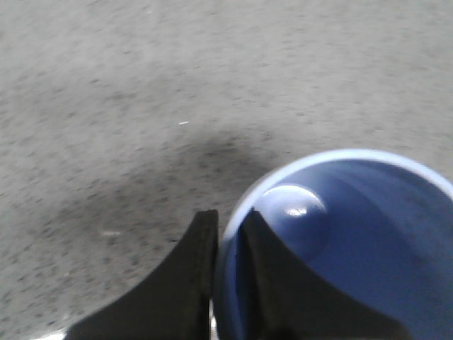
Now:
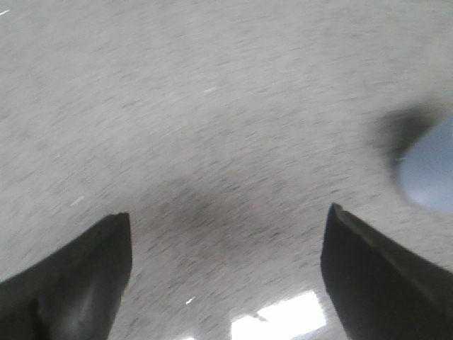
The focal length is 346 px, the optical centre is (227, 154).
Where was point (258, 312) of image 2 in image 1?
out of view
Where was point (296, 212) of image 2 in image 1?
hidden
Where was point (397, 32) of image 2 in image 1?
out of view
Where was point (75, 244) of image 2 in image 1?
on the gripper
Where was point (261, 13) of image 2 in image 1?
[313, 12]
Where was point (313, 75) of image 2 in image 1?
[363, 108]
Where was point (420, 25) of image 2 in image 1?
out of view
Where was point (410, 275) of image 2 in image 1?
on the gripper
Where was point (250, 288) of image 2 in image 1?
out of view
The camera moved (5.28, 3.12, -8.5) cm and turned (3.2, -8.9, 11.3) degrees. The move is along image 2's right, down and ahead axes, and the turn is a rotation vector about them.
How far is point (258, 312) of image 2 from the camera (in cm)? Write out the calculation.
Match in image 1: out of view, so can't triangulate
Estimated depth ~ 27.6 cm
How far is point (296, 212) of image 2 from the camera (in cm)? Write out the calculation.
Match in image 1: hidden, so can't triangulate
Estimated depth ~ 29.8 cm
